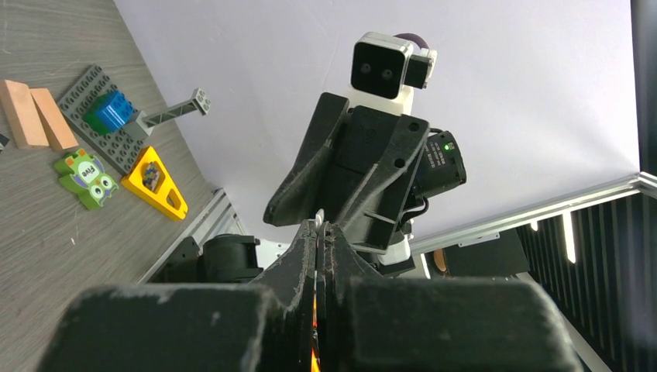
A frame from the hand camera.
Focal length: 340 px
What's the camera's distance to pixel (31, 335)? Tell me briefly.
Looking through the camera, pixel (31, 335) is about 0.322 m away.
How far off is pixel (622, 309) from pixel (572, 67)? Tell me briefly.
The straight-line distance between pixel (572, 67) and pixel (622, 309) is 3.062 m.
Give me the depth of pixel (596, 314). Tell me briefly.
The depth of pixel (596, 314) is 3.017 m.
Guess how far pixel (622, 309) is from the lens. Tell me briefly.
Looking through the camera, pixel (622, 309) is about 2.715 m away.
